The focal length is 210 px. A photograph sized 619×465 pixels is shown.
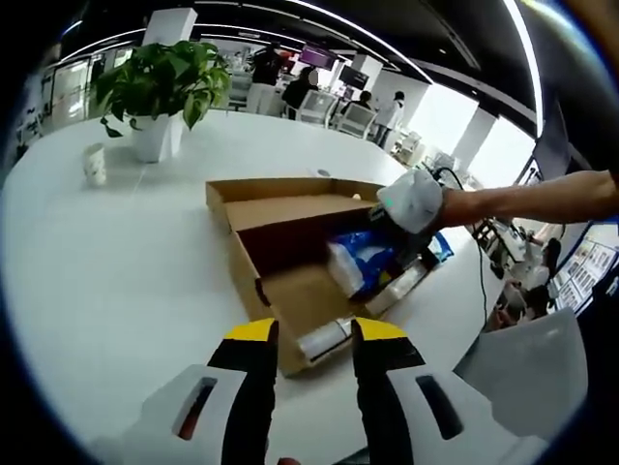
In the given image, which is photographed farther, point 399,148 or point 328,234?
point 399,148

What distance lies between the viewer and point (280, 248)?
0.913ft

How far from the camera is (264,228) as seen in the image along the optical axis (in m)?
0.235

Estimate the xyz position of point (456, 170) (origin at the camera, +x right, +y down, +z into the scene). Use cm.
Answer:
(297.2, -128.5, 350.4)

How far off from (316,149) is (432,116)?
5467 millimetres

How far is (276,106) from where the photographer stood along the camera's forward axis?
2.579 meters

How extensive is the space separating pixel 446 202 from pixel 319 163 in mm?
474

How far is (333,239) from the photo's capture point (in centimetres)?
32.5

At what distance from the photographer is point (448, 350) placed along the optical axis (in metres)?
0.280

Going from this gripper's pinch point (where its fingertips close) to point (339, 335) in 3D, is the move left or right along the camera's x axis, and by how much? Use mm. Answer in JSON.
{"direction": "right", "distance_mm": 30}

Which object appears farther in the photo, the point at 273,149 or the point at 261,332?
the point at 273,149

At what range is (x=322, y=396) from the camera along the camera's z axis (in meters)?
0.183

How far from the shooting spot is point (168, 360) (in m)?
0.147

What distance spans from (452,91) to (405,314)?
617.3 cm

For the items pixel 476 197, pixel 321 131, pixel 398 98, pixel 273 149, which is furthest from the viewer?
pixel 398 98

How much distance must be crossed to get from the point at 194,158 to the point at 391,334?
21.32 inches

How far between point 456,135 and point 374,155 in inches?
186.69

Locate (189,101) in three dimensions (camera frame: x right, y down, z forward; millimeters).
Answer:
(-230, -234, 259)

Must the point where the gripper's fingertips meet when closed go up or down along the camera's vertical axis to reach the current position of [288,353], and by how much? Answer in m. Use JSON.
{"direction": "down", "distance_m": 0.060}

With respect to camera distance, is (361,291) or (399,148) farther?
(399,148)

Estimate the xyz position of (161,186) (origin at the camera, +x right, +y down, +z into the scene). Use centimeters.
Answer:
(-31.9, -9.1, 32.2)

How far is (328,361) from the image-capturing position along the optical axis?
0.221 m

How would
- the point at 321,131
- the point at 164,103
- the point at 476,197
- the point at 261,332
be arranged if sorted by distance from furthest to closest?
1. the point at 321,131
2. the point at 164,103
3. the point at 476,197
4. the point at 261,332

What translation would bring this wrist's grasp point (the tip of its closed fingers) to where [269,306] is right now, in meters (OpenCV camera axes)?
(-0.040, 0.016, 0.046)

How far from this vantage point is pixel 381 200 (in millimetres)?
248

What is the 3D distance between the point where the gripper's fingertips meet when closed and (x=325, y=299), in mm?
171

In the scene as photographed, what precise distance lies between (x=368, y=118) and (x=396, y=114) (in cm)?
78.6
